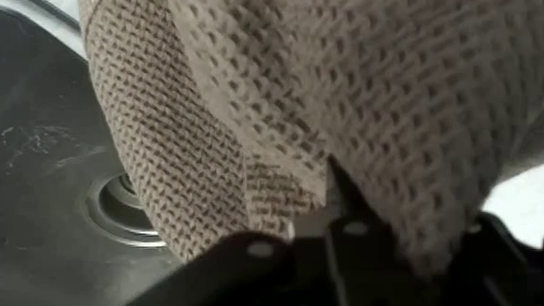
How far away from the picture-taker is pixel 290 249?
12.5 centimetres

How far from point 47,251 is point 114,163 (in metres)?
0.14

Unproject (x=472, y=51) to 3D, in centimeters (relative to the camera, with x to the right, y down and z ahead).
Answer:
(3.7, -1.9, 12.8)

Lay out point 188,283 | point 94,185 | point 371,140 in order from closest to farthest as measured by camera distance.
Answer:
point 188,283, point 371,140, point 94,185

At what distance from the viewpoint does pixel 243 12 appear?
0.15 metres

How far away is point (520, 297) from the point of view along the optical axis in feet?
0.33

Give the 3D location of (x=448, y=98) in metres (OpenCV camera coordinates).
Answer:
(0.032, -0.010, 0.126)

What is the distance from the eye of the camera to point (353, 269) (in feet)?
0.37

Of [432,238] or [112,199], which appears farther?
[112,199]

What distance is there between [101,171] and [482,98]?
47.9 centimetres

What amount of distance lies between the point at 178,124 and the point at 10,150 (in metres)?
0.40

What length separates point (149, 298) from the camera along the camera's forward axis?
0.11m

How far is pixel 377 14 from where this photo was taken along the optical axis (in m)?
0.13

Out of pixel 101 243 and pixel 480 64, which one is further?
pixel 101 243

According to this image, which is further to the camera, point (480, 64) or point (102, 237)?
point (102, 237)

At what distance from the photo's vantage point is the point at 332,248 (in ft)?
0.40

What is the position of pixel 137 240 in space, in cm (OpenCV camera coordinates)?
(-12.5, 8.1, 63.6)

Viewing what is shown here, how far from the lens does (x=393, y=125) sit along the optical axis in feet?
0.43

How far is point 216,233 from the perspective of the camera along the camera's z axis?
18.5cm

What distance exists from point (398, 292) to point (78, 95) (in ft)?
1.42

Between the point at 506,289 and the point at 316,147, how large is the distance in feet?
0.19

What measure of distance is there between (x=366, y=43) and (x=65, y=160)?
1.519ft

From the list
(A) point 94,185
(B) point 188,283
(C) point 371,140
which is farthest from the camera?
(A) point 94,185
